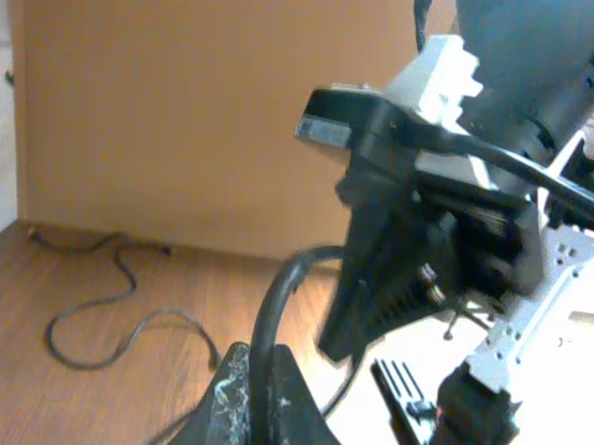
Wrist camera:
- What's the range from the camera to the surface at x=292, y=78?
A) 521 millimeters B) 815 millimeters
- B)
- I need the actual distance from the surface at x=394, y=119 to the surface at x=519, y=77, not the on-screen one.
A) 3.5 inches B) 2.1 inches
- A)
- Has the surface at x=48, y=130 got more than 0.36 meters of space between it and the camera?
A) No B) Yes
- B)
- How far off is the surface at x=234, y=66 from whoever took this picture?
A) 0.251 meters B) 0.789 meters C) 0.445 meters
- B)
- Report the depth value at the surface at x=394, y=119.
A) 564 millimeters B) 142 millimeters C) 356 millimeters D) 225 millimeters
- B)
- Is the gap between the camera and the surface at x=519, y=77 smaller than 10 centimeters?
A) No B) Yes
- A)
